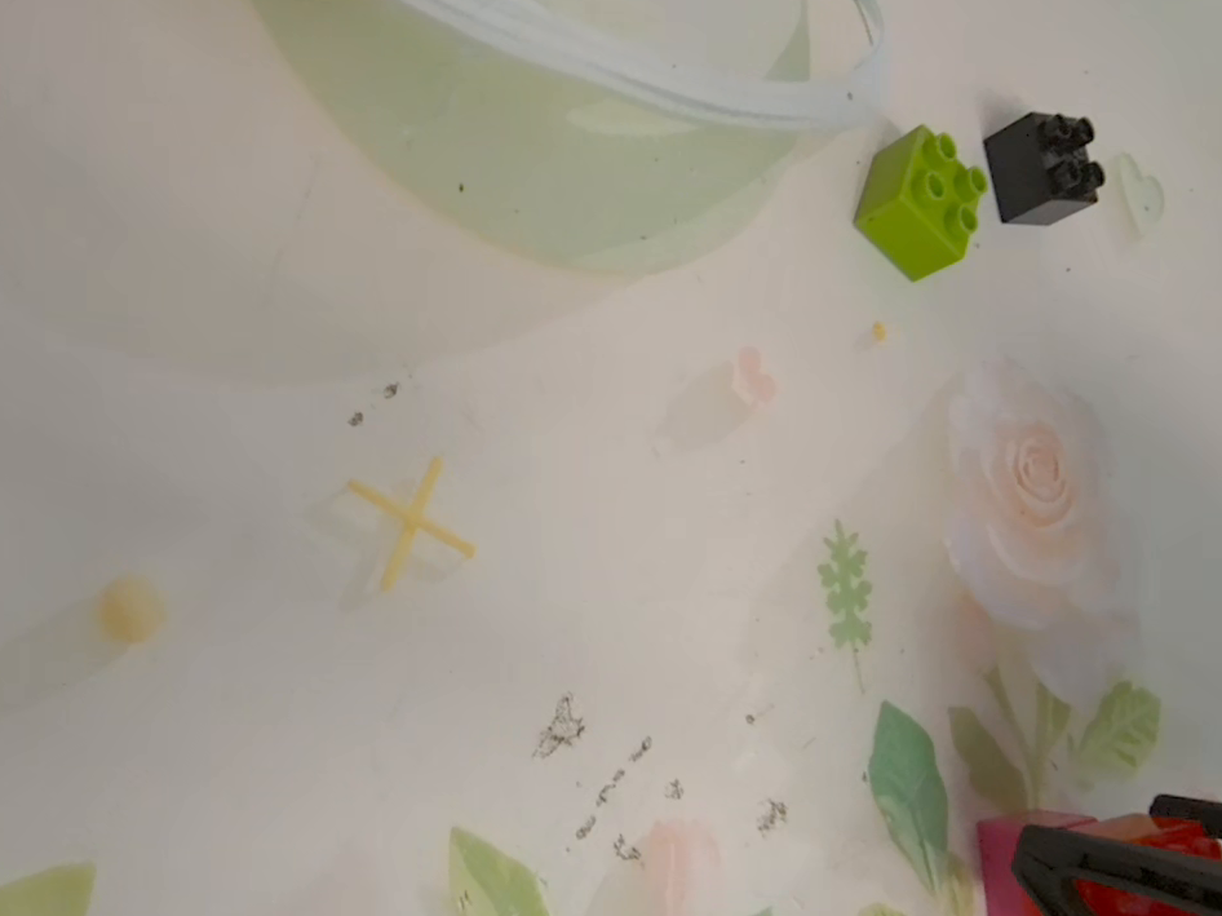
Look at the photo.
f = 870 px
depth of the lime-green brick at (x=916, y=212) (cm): 28.0
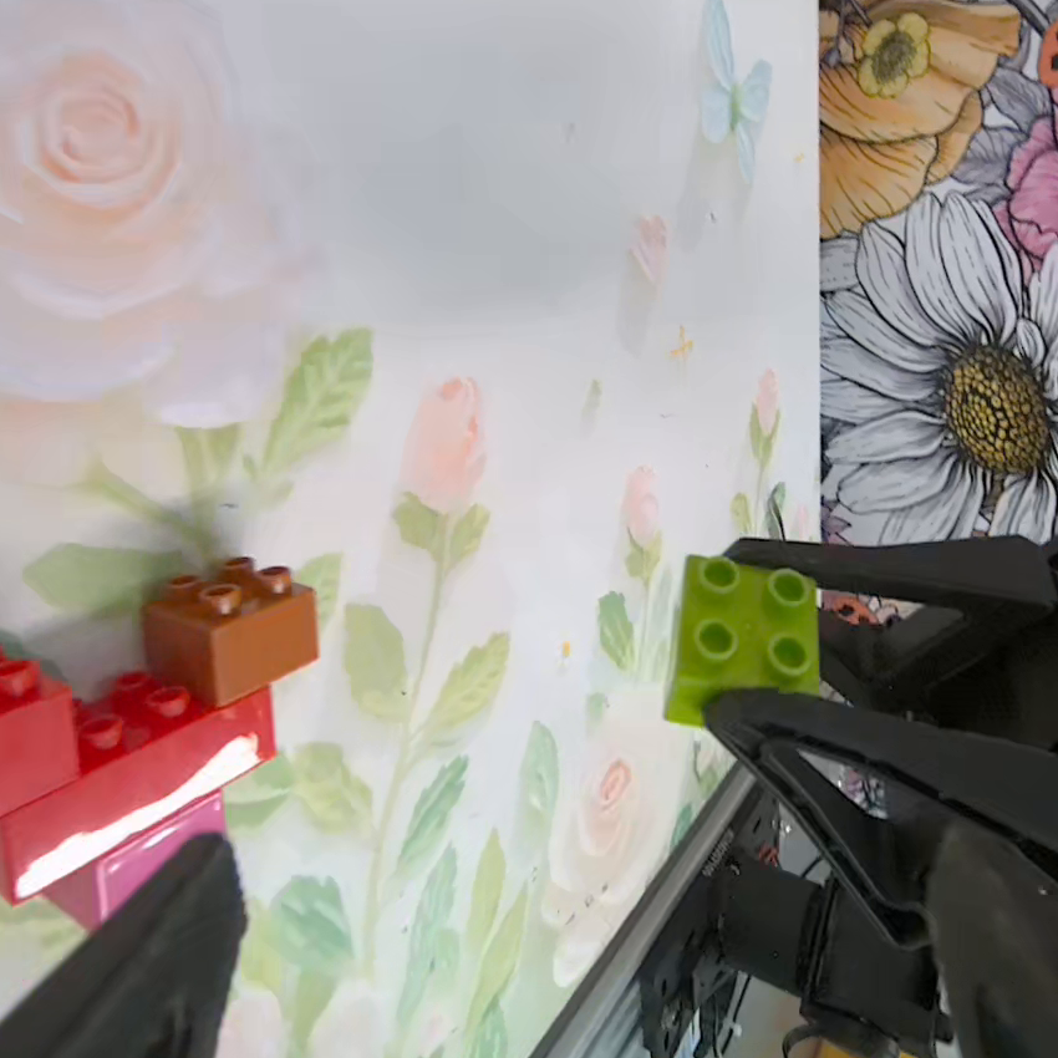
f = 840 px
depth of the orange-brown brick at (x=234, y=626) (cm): 21.0
